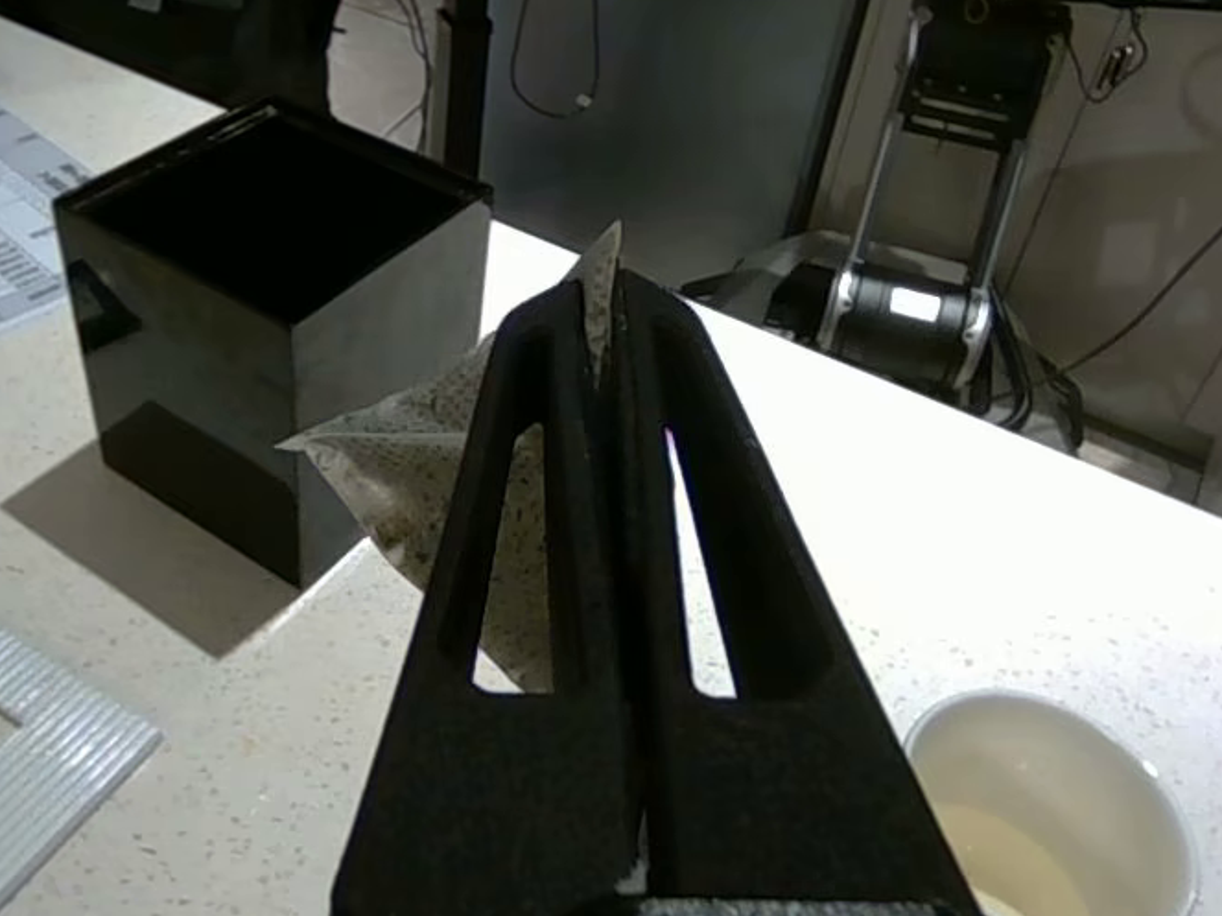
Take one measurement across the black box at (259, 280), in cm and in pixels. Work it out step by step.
Real size ~ 19.7 cm
Opposite edges: (138, 484), (350, 130)
Apparent size = sqrt((350 - 138)**2 + (484 - 130)**2) = 413 px
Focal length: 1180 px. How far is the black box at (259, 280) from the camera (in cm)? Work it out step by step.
Depth = focal length * real size / apparent size = 1180 * 19.7 / 413 = 56.3 cm
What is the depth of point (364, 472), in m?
0.136
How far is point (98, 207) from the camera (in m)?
0.502
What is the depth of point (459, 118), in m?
1.595
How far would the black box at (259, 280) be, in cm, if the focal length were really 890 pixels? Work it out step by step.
Depth = focal length * real size / apparent size = 890 * 19.7 / 413 = 42.5 cm
